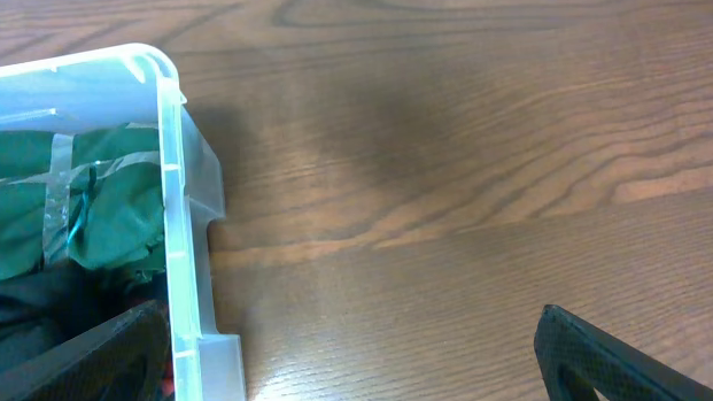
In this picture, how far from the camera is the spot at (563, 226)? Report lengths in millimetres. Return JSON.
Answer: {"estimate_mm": 338}
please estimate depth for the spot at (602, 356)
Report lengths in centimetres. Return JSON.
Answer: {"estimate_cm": 7.3}
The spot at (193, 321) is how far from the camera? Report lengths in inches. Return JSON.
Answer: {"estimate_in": 7.7}
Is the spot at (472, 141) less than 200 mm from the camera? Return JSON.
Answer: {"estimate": false}
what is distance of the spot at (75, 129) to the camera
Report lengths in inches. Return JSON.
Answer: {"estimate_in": 10.5}
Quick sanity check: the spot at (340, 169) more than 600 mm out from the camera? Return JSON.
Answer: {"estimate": false}
